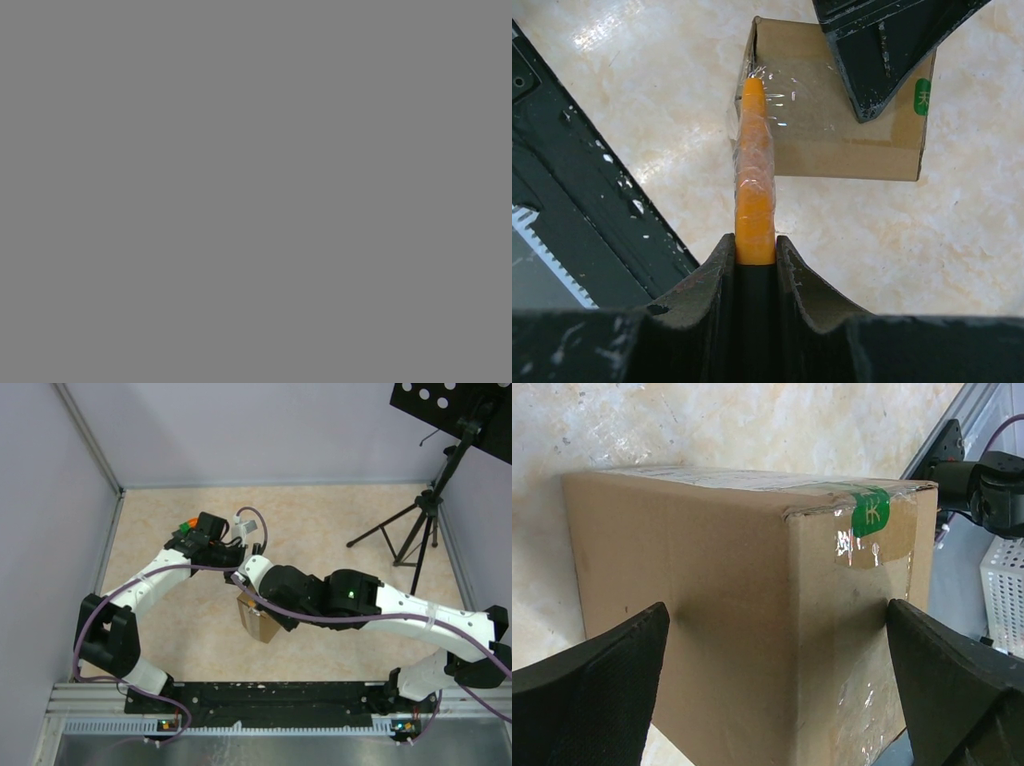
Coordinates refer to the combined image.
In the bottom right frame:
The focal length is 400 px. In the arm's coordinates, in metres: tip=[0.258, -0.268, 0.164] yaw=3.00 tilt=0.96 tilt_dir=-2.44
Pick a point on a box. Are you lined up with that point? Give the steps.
Box: pixel (750, 614)
Where the gripper would land if lowered vertically: (779, 610)
Error right in the image ≈ -0.025 m
Error up in the image ≈ 0.008 m
Image right, in the arm's axes = (cos(yaw), sin(yaw)) = (cos(3.00), sin(3.00)) = (-0.990, 0.141)
Image up, in the arm's axes = (-sin(yaw), cos(yaw)) = (-0.141, -0.990)
Move = error right × image right + error up × image up = -0.025 × (-0.990, 0.141) + 0.008 × (-0.141, -0.990) = (0.024, -0.011) m
New position = tip + move = (0.258, -0.268) + (0.024, -0.011) = (0.282, -0.279) m
Distance to move = √(0.024² + (-0.011)²) = 0.026 m
Lined up (within 0.02 m)? 0.026 ≥ 0.02, so no
